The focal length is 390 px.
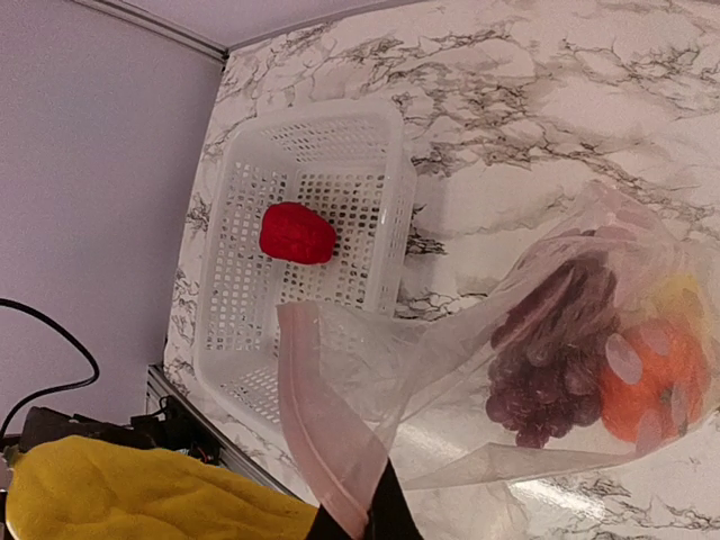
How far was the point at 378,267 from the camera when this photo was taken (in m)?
0.313

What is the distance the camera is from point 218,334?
0.492 m

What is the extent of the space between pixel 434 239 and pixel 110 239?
63.8 centimetres

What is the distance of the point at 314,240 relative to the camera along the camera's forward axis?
0.433 meters

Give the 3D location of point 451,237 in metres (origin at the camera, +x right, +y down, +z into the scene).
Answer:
(0.103, -0.029, 0.385)

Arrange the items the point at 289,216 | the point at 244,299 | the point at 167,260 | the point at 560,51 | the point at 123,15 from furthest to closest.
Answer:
the point at 167,260, the point at 123,15, the point at 244,299, the point at 289,216, the point at 560,51

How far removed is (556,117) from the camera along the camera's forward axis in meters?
0.322

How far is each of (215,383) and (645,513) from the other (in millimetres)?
503

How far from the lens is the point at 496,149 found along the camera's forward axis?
360 mm

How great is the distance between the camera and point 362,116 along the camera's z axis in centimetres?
34.4

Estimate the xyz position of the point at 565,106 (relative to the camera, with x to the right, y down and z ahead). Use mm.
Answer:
(209, -156, 316)

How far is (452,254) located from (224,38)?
66.6cm

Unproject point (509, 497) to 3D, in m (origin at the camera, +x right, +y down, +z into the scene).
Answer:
(0.153, 0.223, 0.308)

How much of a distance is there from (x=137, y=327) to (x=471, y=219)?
729mm

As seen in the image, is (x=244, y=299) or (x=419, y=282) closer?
(x=419, y=282)

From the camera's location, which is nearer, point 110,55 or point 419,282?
point 419,282

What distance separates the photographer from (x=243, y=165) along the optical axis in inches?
18.97

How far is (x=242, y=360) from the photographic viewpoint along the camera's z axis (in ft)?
1.660

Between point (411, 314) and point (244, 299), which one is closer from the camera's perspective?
point (411, 314)

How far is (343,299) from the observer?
0.460m

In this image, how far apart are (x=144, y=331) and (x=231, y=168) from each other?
0.509 meters

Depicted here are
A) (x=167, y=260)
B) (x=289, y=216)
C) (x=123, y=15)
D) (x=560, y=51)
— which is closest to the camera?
(x=560, y=51)

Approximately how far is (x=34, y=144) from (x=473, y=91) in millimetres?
727
